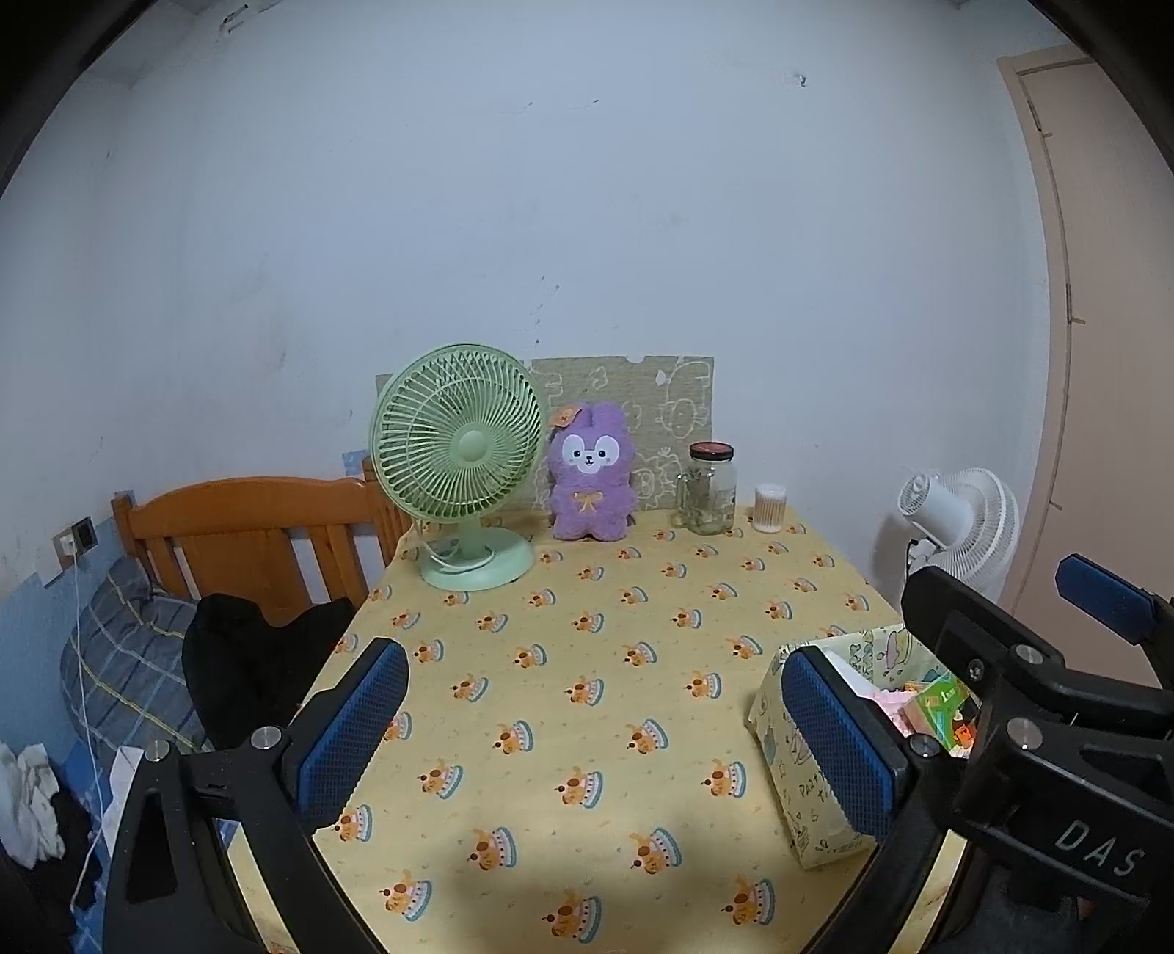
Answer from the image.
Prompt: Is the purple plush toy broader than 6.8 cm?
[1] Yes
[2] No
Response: 1

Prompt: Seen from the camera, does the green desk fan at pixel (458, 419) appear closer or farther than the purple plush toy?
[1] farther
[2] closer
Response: 2

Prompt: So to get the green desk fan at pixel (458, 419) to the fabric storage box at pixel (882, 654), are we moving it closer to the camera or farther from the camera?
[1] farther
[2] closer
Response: 2

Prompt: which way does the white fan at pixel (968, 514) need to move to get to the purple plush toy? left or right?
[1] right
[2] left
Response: 2

